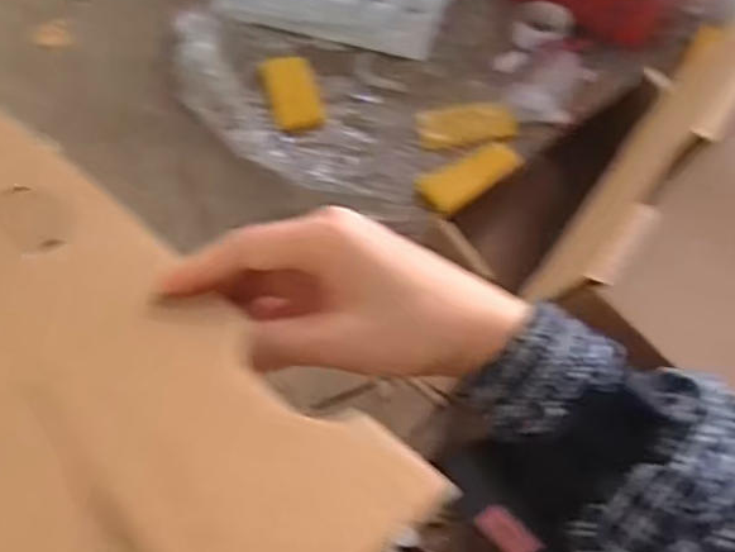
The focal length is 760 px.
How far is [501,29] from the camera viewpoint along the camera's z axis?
1.214 metres

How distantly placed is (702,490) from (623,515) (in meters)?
0.029

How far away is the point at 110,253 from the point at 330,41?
923 mm

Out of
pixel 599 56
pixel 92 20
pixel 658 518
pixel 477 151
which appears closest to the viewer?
pixel 658 518

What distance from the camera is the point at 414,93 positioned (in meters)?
1.214

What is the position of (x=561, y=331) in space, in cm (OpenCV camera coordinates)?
(7.7, 2.2, 30.6)

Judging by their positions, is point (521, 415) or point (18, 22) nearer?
point (521, 415)

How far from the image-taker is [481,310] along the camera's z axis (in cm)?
30.3

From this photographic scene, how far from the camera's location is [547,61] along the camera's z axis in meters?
1.195

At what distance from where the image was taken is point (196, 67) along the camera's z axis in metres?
1.167

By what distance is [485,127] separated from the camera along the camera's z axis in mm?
1089

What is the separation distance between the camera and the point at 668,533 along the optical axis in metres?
0.277

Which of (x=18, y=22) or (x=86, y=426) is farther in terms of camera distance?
(x=18, y=22)

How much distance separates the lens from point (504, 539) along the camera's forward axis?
1.041 feet

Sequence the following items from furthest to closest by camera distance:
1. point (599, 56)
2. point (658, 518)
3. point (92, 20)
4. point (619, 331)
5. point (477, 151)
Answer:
point (92, 20)
point (599, 56)
point (477, 151)
point (619, 331)
point (658, 518)

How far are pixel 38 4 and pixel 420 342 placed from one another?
1.383m

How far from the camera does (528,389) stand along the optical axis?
0.298 meters

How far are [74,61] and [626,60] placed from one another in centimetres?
85.7

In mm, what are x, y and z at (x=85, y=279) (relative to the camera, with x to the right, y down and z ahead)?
(-141, 2, 374)

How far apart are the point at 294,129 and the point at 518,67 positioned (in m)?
0.365

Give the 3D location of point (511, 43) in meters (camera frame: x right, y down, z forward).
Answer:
(0.229, -0.369, 1.227)

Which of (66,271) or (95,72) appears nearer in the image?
(66,271)

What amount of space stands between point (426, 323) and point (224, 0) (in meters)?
1.061
